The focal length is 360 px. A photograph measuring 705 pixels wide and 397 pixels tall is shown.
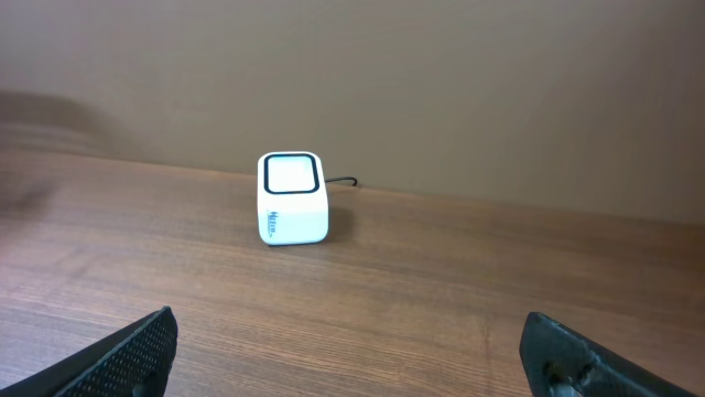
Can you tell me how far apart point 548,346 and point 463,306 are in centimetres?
30.9

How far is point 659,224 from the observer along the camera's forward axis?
0.549m

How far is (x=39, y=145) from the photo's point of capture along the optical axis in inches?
29.82

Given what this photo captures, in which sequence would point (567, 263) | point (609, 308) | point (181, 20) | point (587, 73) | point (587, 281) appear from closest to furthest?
point (609, 308), point (587, 281), point (567, 263), point (587, 73), point (181, 20)

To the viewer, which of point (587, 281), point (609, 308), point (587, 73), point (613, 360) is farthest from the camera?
point (587, 73)

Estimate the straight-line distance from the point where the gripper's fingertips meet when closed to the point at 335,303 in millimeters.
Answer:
286

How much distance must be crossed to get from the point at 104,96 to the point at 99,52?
80 millimetres

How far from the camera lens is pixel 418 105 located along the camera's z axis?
56.4 centimetres

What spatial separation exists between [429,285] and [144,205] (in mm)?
442

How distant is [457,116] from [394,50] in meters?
0.140

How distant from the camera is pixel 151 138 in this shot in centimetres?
69.3

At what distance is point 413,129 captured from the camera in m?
0.582

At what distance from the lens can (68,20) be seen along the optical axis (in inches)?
24.51

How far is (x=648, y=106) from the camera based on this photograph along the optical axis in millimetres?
498

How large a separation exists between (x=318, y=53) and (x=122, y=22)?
34.9cm

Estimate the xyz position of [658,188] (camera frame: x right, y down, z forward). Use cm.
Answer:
(47.3, -1.4, 54.1)

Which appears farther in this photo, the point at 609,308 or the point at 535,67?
the point at 535,67

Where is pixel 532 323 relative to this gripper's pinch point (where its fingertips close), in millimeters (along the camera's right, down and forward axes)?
(47, -3, -5)

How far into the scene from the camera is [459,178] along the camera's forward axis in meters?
0.601

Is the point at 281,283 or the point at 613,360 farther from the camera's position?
the point at 281,283

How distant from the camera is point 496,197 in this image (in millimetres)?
603

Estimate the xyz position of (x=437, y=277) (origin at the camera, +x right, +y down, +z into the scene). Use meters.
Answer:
(0.103, 0.093, 0.415)

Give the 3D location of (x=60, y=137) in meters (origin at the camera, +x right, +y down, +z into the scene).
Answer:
(-0.603, -0.125, 0.738)

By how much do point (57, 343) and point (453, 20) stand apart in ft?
1.918

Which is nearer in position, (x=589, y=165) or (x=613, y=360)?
(x=613, y=360)

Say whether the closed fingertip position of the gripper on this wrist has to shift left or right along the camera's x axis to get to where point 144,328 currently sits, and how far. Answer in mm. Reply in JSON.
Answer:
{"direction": "left", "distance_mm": 46}

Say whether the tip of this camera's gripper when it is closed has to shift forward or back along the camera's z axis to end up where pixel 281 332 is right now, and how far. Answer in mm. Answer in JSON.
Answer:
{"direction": "forward", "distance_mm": 239}
